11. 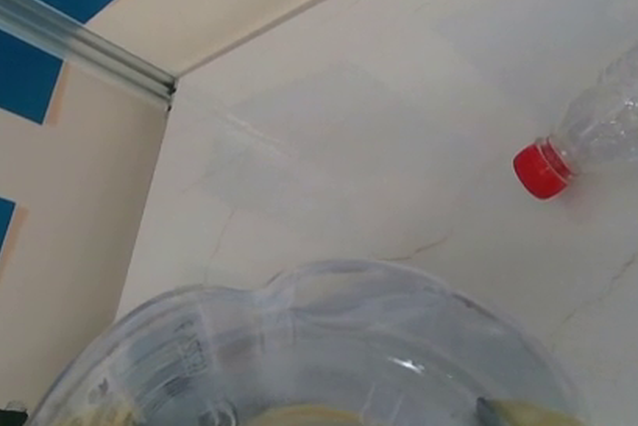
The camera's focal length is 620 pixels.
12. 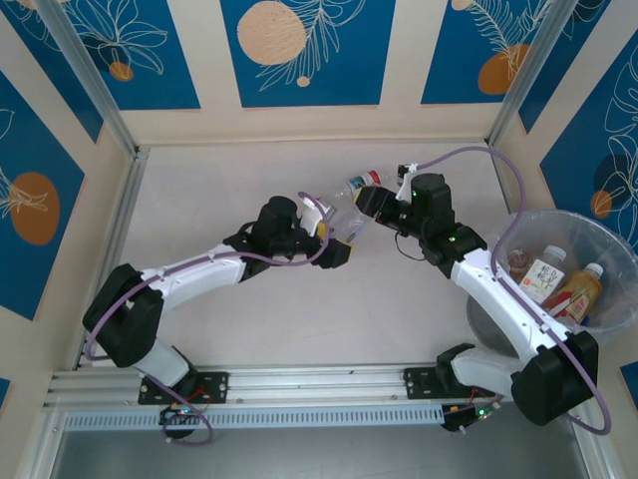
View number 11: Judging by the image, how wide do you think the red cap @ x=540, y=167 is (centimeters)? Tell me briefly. 2.4 centimeters, roughly.
